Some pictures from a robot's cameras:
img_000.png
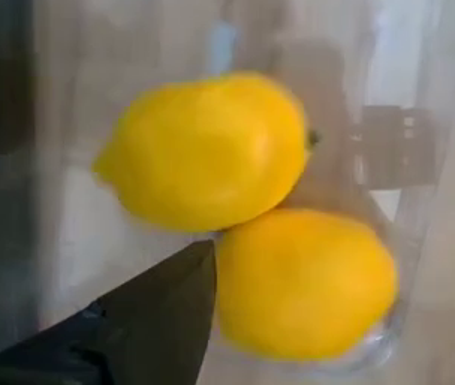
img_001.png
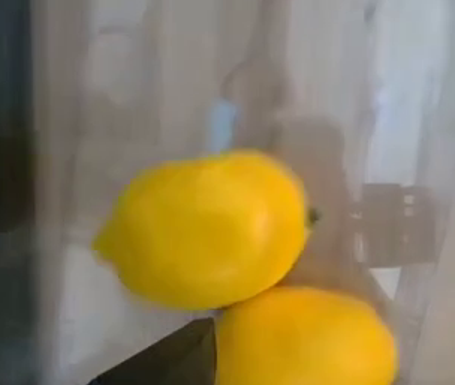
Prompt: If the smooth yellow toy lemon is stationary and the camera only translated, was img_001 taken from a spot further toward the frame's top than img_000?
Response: yes

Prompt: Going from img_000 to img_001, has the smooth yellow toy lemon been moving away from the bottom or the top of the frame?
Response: the top

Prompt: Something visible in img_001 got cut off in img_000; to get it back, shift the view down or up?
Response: up

